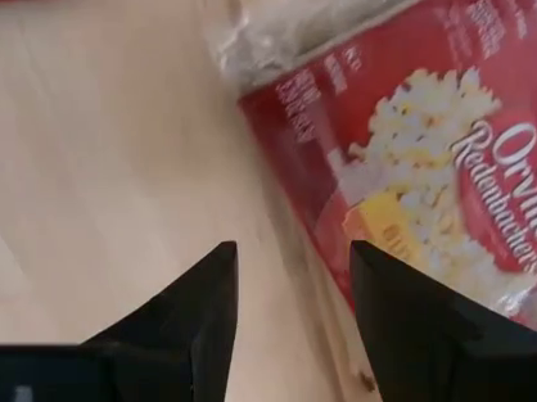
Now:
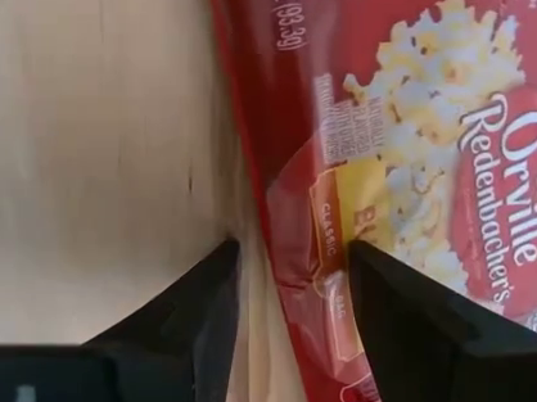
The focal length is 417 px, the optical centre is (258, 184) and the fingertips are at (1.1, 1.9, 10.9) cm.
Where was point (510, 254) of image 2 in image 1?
[531, 233]
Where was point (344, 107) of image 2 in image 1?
[354, 164]
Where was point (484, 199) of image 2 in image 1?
[491, 197]
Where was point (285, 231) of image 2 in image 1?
[335, 256]
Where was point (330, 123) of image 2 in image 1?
[346, 178]
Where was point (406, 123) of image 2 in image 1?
[403, 163]
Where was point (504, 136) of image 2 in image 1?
[494, 149]
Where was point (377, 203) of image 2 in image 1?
[397, 221]
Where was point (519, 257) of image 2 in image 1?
out of view
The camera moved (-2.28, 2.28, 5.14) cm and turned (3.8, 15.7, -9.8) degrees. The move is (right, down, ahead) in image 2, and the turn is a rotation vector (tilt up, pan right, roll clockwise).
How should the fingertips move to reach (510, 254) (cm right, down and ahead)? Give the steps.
In image 1: (531, 233)
Lens distortion: small
With the camera's turn undone = (531, 233) rotated by (-3.8, -15.7, 9.8) degrees = (380, 286)
Parallax in x = 380 - 510 = -130 px
Pixels from centre = 380 - 258 = 122 px
Depth = (focal length · move right - pixels from centre · move ahead) / parallax = (417 · (-2.28) - 122 · 5.14) / (-130) = (-950.76 - 627.08) / (-130) = -1577.84 / (-130) = 12.1 cm
Right of the camera = (x - centre x) · depth / focal length = (510 - 258) · 12.1 / 417 = 7.3 cm
Down from the camera = (y - centre y) · depth / focal length = (254 - 184) · 12.1 / 417 = 2.0 cm
Offset = (right, down, depth) - fingertips = (7.3, 2.0, 12.1) - (1.1, 1.9, 10.9) = (6.2, 0.1, 1.2) cm
Between the fingers? no
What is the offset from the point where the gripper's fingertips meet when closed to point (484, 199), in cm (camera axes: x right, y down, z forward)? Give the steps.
In image 1: (491, 197)
Lens distortion: small
With the camera's turn undone = (491, 197) rotated by (-3.8, -15.7, 9.8) degrees = (352, 249)
Parallax in x = 352 - 484 = -132 px
Pixels from centre = 352 - 258 = 94 px
Depth = (focal length · move right - pixels from centre · move ahead) / parallax = (417 · (-2.28) - 94 · 5.14) / (-132) = (-950.76 - 483.16) / (-132) = -1433.92 / (-132) = 10.9 cm
Right of the camera = (x - centre x) · depth / focal length = (484 - 258) · 10.9 / 417 = 5.9 cm
Down from the camera = (y - centre y) · depth / focal length = (199 - 184) · 10.9 / 417 = 0.4 cm
Offset = (right, down, depth) - fingertips = (5.9, 0.4, 10.9) - (1.1, 1.9, 10.9) = (4.8, -1.5, 0.0) cm
Between the fingers? maybe
